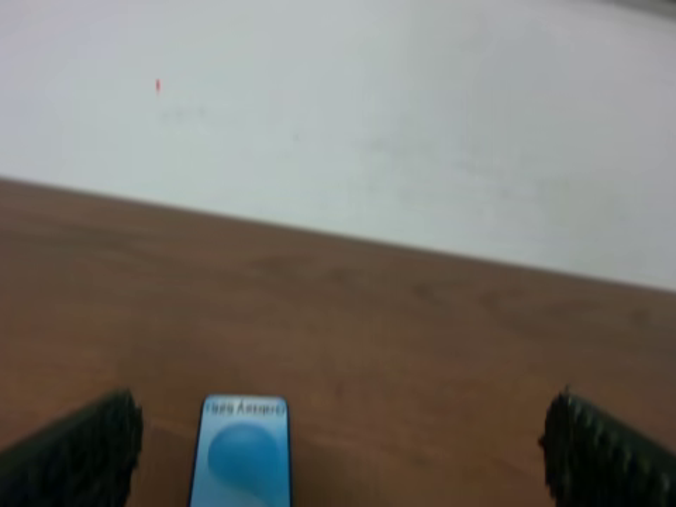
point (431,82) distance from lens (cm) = 55.9
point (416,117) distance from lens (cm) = 58.2
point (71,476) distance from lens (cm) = 7.4
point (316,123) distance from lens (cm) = 58.7
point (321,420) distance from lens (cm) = 41.6
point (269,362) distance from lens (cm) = 45.8
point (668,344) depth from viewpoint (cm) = 61.4
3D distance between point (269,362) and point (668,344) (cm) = 54.6
